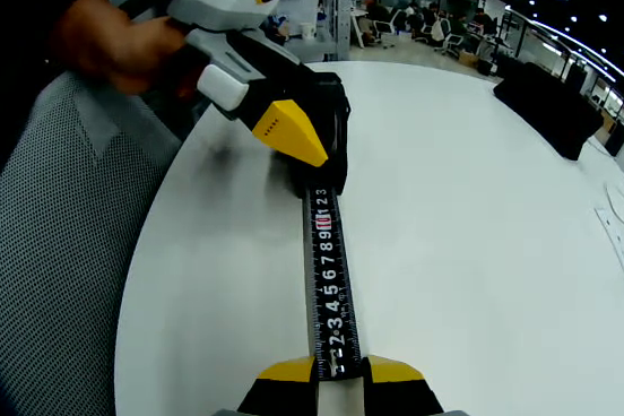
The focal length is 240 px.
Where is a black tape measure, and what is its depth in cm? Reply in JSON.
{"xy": [332, 322], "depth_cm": 12.5}
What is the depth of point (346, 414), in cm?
10.8
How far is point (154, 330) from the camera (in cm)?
12.9
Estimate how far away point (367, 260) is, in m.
0.158
